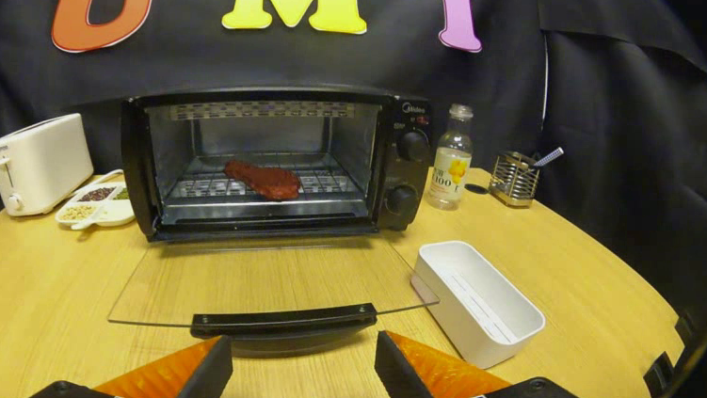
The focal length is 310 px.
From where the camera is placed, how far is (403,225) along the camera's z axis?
15.58 inches

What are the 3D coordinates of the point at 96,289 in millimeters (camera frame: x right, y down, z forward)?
(-274, 110, 223)

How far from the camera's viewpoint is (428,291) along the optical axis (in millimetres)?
277

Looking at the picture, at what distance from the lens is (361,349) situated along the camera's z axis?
22.6cm

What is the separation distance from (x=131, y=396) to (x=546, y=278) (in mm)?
448

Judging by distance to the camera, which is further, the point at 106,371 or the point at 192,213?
the point at 192,213

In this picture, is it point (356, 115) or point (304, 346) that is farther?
point (356, 115)

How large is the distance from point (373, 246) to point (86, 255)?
0.383 meters

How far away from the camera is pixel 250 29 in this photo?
0.557 m

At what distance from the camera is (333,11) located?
1.963ft

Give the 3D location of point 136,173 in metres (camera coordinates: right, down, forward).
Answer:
(-0.231, -0.035, 0.264)

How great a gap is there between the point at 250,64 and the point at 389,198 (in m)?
0.489

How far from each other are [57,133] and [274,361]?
551mm

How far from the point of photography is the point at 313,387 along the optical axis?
7.20 inches

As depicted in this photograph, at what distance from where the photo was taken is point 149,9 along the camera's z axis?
0.439 m

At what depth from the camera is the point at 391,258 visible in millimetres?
360

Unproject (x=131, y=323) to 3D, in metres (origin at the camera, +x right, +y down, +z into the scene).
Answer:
(-0.201, 0.131, 0.200)

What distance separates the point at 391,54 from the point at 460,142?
15.31 inches

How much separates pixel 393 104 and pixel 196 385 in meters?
0.318

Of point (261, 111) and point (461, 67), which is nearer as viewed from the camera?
point (261, 111)

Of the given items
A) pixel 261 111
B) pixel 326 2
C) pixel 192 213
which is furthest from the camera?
pixel 326 2

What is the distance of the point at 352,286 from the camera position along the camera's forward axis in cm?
30.5

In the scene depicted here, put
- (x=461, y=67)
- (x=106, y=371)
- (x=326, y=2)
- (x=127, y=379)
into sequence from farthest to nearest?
(x=461, y=67)
(x=326, y=2)
(x=106, y=371)
(x=127, y=379)
